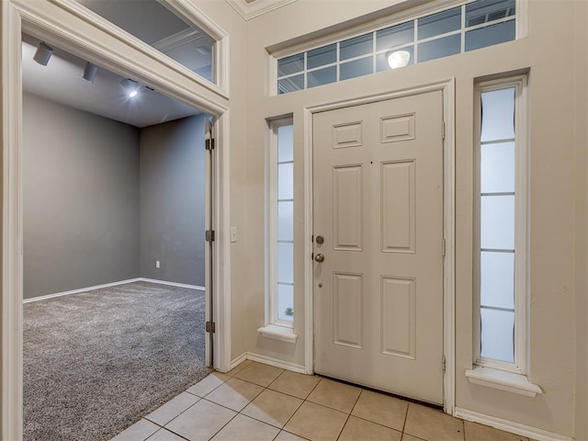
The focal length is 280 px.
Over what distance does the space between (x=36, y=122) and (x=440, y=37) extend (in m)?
5.38

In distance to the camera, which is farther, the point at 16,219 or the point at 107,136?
the point at 107,136

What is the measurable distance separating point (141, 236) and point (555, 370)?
19.9 ft

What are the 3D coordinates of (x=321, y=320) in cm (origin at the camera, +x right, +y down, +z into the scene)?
(21, 78, 220)

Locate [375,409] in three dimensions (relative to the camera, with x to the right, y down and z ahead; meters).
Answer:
(0.52, 1.22, 1.82)

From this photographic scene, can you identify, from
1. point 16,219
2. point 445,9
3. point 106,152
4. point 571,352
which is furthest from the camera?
point 106,152

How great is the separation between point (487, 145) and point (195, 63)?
7.80 ft

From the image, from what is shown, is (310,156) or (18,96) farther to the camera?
(310,156)

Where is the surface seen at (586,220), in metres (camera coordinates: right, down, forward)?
(1.51, 0.00, 1.46)

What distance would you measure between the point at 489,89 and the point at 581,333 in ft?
4.89

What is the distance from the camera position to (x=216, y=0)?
7.11 ft

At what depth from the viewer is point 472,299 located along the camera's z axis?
1.81 metres

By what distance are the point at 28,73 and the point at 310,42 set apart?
12.2ft

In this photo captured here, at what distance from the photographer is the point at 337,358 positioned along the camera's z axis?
2.14 m

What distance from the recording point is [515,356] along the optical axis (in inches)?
69.0

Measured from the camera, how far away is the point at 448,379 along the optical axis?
5.86 feet

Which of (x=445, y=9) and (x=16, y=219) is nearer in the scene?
(x=16, y=219)

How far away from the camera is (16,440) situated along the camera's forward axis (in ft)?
3.82

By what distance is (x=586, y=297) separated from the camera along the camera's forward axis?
1.48 meters

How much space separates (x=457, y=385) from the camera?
1772 mm

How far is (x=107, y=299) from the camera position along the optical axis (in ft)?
14.4

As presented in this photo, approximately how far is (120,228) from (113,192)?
678 mm

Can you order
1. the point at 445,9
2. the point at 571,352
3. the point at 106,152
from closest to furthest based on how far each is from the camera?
the point at 571,352 → the point at 445,9 → the point at 106,152
